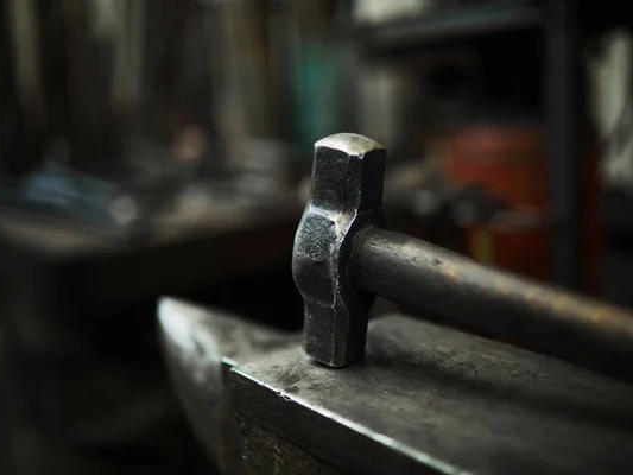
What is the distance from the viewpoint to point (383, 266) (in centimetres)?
41

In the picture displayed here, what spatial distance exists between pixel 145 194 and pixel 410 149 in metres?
1.17

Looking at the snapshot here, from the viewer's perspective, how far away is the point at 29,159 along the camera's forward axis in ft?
6.15

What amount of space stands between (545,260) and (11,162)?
1553 millimetres

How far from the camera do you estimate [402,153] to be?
232 cm

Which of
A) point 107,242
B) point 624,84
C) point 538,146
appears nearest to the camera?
point 107,242

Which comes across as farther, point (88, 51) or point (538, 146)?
point (88, 51)

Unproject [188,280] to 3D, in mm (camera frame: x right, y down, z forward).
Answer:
(-277, 94, 1317)

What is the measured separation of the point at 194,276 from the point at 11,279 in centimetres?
39

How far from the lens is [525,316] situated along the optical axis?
1.16 ft

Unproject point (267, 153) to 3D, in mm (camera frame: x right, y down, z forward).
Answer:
(-192, -331, 2409)

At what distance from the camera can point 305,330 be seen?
46 cm

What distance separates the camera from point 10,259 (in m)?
1.30

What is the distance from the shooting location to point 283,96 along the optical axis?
9.50 ft

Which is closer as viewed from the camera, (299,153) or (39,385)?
(39,385)

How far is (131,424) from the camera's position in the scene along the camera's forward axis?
4.44 feet

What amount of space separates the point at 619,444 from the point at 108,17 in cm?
276

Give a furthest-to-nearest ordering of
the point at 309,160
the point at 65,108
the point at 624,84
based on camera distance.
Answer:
the point at 624,84 > the point at 309,160 > the point at 65,108

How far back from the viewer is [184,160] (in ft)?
6.83

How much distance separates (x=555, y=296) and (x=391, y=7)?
3.62 metres

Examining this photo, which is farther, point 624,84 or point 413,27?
point 624,84

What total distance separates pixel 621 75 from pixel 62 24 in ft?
8.46

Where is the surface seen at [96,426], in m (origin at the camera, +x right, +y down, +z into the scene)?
(-0.47, 0.40, 1.30)
